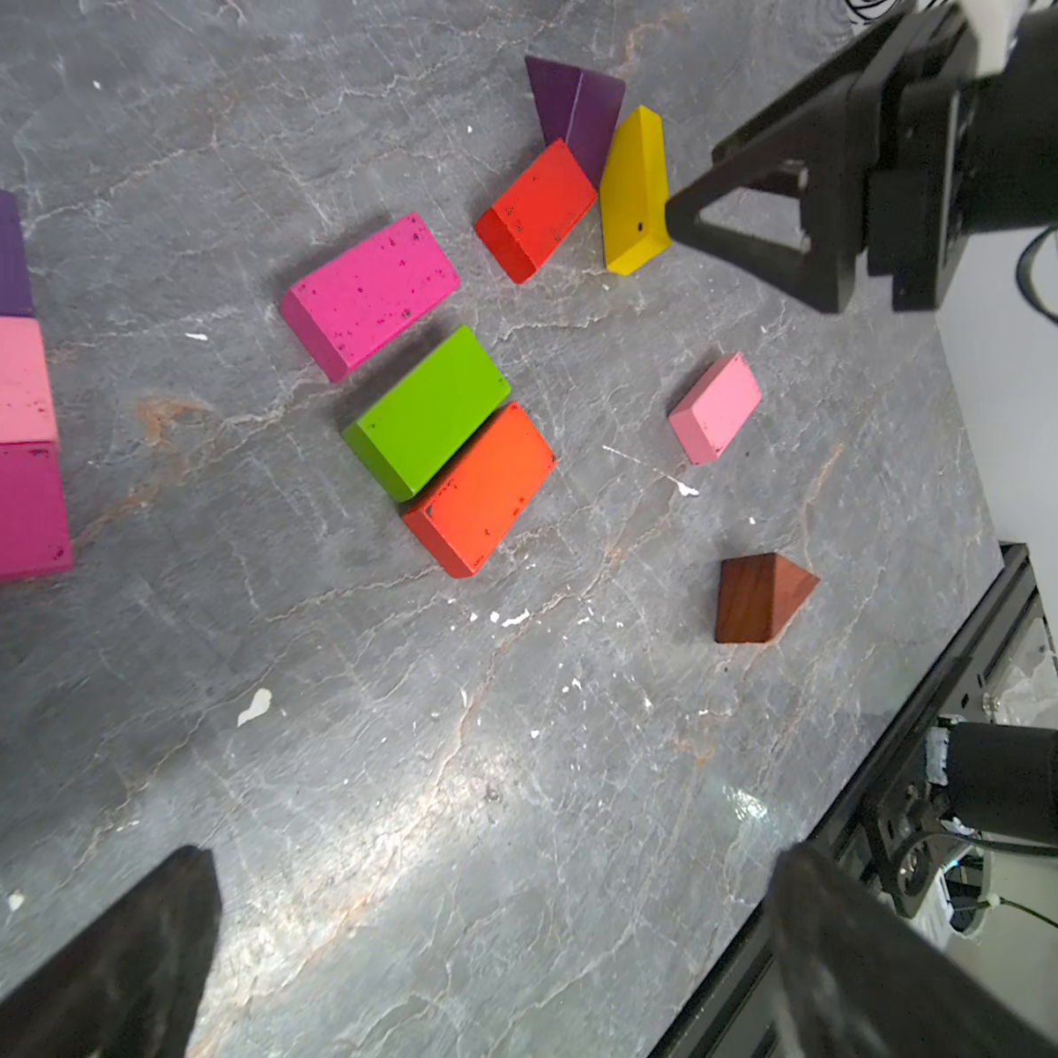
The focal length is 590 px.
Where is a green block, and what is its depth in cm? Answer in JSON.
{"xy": [416, 428], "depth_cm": 19.9}
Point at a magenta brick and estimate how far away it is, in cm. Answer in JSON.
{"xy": [375, 292], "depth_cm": 19.7}
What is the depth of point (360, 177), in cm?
21.6
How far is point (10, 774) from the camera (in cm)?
14.1
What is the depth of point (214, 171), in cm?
18.8
